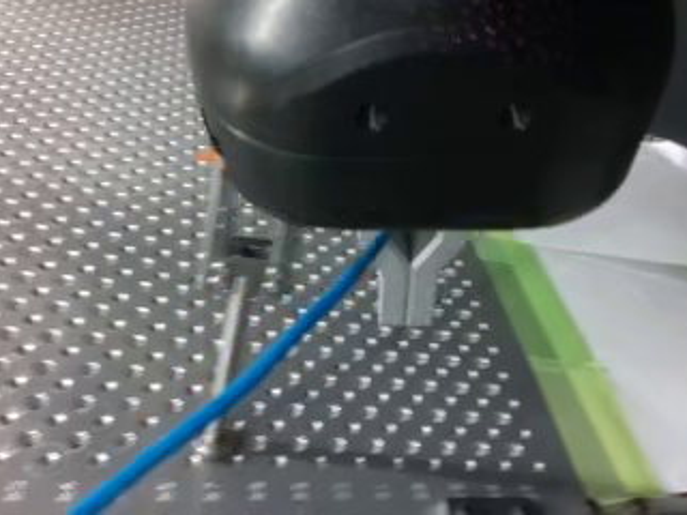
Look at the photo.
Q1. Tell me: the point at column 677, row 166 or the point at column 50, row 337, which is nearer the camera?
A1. The point at column 50, row 337

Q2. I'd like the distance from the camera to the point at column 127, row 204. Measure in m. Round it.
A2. 0.42m

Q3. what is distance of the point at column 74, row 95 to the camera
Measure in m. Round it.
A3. 0.50m

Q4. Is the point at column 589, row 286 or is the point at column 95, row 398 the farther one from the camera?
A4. The point at column 589, row 286

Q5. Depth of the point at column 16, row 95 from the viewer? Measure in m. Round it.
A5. 0.48m

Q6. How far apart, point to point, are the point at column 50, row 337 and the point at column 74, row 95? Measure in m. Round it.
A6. 0.24m

